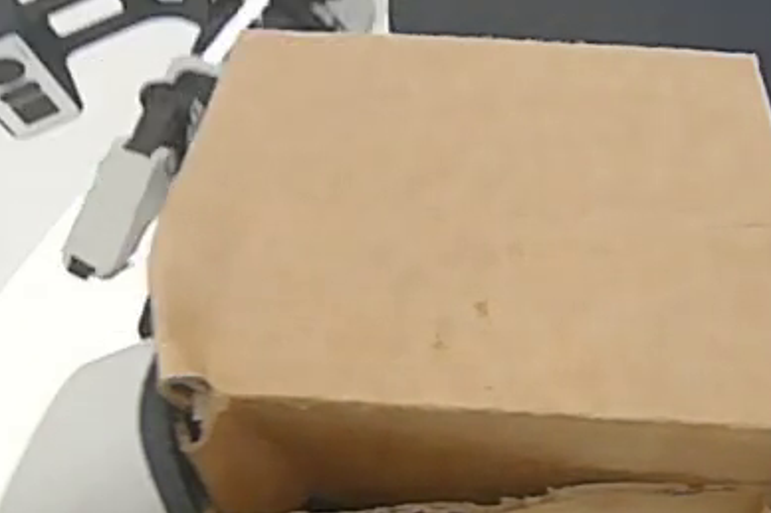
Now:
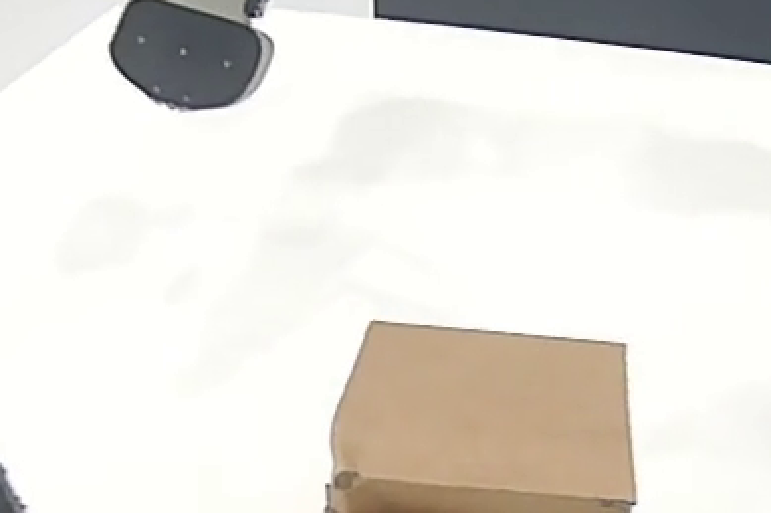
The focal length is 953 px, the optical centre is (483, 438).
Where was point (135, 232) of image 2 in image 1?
hidden
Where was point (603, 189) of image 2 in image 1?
hidden
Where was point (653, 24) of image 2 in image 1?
[662, 40]
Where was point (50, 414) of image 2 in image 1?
out of view
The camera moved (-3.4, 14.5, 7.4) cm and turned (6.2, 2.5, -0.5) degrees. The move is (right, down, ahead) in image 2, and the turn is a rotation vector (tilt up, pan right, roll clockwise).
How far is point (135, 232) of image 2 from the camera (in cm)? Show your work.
Same point in image 1: hidden, so can't triangulate
Estimated depth ≈ 47.7 cm
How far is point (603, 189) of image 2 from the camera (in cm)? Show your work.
Same point in image 1: hidden, so can't triangulate
Estimated depth ≈ 52.1 cm
